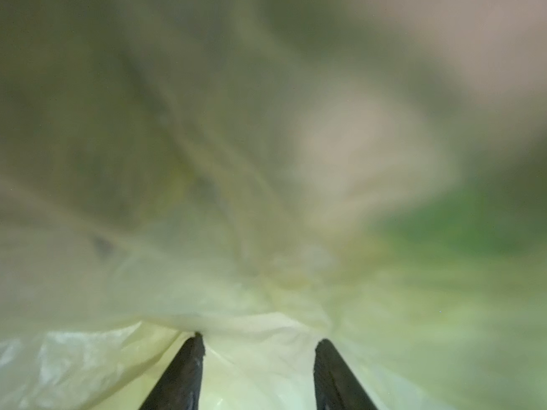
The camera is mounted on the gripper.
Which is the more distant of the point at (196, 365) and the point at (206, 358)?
The point at (206, 358).
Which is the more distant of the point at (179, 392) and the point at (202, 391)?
The point at (202, 391).
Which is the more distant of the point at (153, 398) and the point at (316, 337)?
The point at (316, 337).
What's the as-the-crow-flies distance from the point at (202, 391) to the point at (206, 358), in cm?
2 cm.
